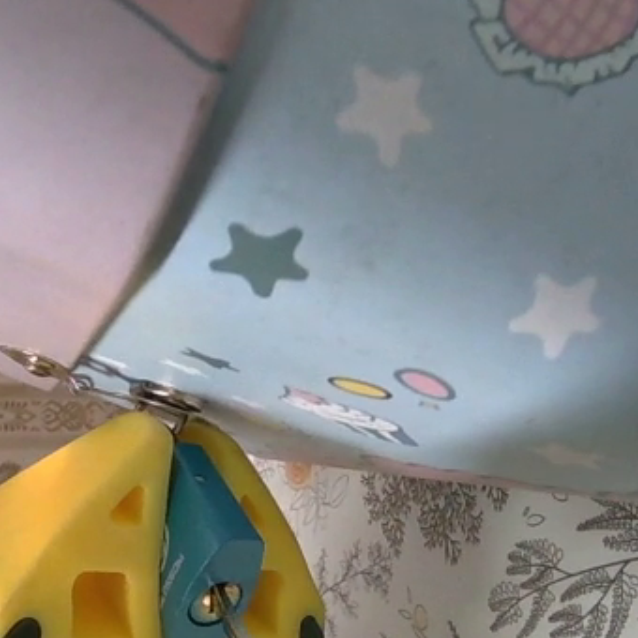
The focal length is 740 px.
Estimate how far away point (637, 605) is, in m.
0.135
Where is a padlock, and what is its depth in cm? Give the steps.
Location: (201, 522)
Endpoints: (165, 552), (260, 559)
Apparent size = sqrt((260 - 165)^2 + (559 - 552)^2) = 95 px
Real size: about 1.4 cm
Depth = focal length * real size / apparent size = 740 * 1.4 / 95 = 10.9 cm
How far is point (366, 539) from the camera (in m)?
0.248
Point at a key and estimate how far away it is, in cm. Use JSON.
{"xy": [239, 627], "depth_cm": 10.7}
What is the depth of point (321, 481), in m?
0.285
